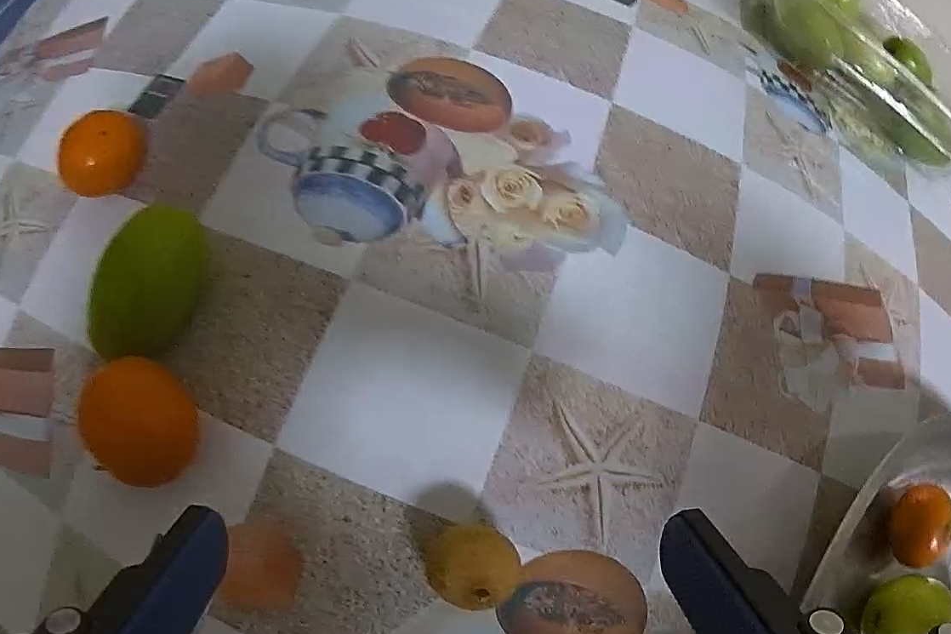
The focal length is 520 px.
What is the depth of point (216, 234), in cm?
18.0
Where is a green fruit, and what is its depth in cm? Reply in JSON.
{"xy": [154, 266], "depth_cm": 14.4}
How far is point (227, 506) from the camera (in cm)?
15.5
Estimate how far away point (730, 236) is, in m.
0.190
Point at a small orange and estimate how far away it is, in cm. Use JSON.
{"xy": [101, 151], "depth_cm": 15.9}
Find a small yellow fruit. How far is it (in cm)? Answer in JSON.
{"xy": [470, 562], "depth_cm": 13.5}
